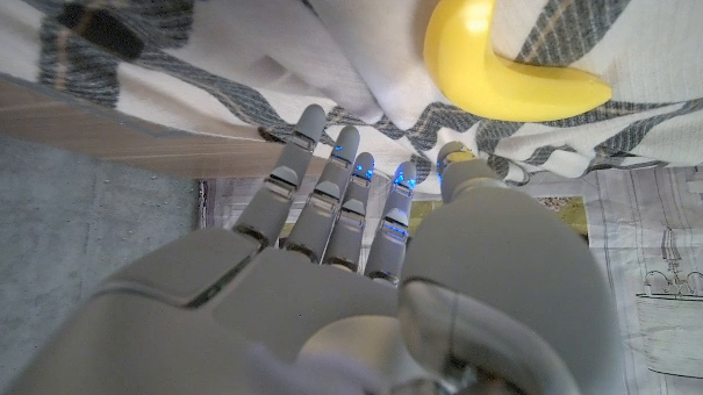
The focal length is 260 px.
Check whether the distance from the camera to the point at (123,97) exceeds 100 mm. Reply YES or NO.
YES
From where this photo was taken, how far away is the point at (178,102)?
around 240 mm
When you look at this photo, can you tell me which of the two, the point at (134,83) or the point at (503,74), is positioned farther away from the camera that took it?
the point at (134,83)
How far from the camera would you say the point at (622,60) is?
around 164 mm
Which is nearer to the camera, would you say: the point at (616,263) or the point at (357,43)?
the point at (357,43)
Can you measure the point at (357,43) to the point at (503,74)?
around 95 mm
